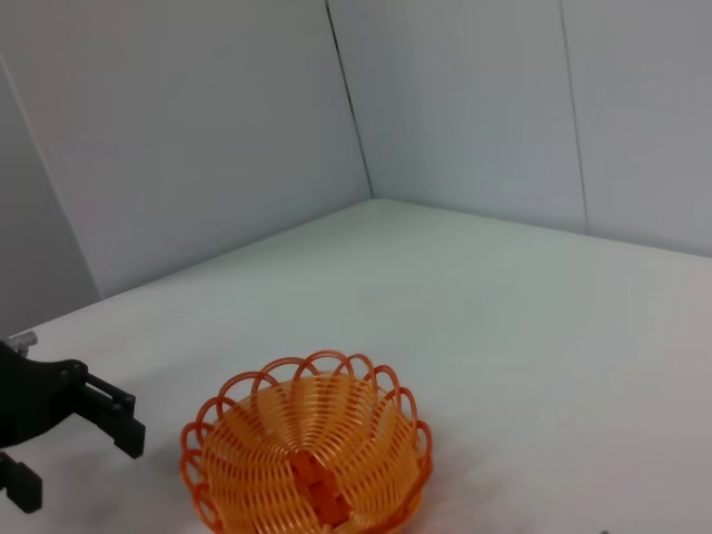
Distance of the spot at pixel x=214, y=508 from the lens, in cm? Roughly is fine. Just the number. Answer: 36
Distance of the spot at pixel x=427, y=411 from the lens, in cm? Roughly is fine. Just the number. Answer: 43
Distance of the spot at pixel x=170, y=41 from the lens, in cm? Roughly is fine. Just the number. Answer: 81
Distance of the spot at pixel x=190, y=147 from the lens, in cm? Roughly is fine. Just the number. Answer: 85
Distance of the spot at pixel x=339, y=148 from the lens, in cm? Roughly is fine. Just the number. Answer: 94
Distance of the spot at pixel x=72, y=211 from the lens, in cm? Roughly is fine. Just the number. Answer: 80
